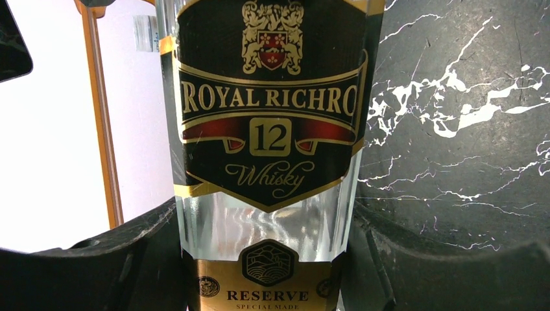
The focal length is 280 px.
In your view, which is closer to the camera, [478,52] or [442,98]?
[478,52]

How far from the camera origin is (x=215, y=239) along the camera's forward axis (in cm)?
9.5

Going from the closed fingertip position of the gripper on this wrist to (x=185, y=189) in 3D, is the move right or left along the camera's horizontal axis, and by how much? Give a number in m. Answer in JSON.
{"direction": "left", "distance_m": 0.025}

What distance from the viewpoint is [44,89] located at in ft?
1.90

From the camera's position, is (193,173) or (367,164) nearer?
(193,173)

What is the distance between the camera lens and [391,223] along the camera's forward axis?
95 millimetres

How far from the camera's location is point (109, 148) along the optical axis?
0.42 m

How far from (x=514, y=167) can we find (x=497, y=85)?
5.9 centimetres

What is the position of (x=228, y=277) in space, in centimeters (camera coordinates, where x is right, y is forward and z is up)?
(-1.4, 9.7, -4.1)

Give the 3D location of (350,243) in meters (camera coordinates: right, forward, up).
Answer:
(0.028, 0.096, -0.029)

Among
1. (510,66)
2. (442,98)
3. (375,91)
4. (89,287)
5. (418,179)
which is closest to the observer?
(89,287)

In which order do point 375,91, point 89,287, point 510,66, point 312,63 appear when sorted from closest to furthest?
point 89,287
point 312,63
point 510,66
point 375,91

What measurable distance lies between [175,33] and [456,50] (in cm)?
22.7

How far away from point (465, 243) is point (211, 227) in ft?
0.76

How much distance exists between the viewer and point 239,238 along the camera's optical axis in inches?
3.71

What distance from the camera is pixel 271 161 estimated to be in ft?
0.28

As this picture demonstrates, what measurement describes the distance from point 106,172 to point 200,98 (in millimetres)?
398

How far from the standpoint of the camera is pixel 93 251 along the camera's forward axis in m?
0.06

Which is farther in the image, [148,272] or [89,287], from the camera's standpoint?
[148,272]

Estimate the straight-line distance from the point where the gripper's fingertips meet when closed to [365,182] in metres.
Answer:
0.21

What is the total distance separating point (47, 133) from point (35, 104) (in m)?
0.06

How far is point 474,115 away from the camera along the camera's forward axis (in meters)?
0.21

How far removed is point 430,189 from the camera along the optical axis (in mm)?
252

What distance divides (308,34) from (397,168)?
24.5 centimetres

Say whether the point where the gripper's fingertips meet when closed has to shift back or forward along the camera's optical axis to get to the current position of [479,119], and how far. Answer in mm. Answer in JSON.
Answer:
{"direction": "forward", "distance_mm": 59}

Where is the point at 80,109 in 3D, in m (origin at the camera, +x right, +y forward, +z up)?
(-0.410, 0.600, 0.106)

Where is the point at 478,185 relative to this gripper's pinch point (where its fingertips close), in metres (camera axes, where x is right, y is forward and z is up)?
(0.164, 0.065, -0.003)
